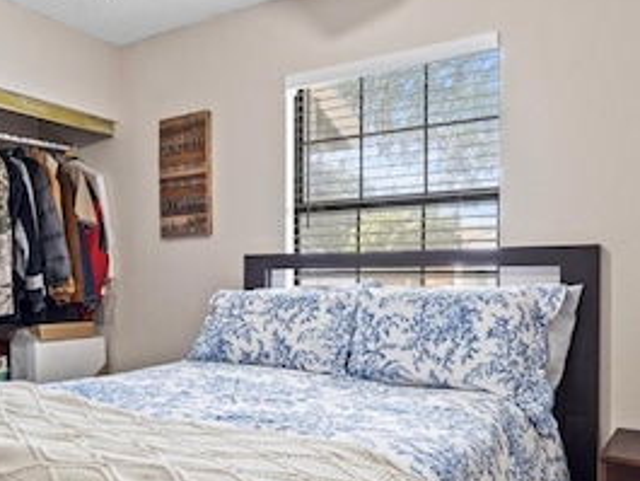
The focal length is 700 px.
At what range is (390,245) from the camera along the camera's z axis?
318cm

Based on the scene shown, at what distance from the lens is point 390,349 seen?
2.51 metres

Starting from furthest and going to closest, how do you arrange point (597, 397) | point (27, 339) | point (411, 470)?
point (27, 339), point (597, 397), point (411, 470)

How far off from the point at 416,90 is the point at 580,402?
55.3 inches

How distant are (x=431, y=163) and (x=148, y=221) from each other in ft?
4.94

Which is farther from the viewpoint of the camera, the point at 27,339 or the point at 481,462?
the point at 27,339

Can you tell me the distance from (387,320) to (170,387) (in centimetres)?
84

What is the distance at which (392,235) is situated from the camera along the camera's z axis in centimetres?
318

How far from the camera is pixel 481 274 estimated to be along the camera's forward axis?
9.69 feet

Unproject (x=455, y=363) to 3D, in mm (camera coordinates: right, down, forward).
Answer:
(418, 406, 2374)

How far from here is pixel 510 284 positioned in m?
2.87

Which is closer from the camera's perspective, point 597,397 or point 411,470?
point 411,470

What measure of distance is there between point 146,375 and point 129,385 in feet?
0.74

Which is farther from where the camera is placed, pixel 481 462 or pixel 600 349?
pixel 600 349

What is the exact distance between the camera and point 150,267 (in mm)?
3687

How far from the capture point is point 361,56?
10.5ft

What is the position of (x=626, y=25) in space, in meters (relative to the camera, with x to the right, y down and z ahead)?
(1.02, -0.73, 2.73)

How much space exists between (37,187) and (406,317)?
188cm

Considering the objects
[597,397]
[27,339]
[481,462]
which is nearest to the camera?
[481,462]

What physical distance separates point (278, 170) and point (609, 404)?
5.42ft

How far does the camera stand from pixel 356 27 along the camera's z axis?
126 inches

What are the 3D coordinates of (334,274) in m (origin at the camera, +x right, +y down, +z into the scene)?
(0.05, 0.16, 3.20)

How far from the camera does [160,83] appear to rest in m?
3.71
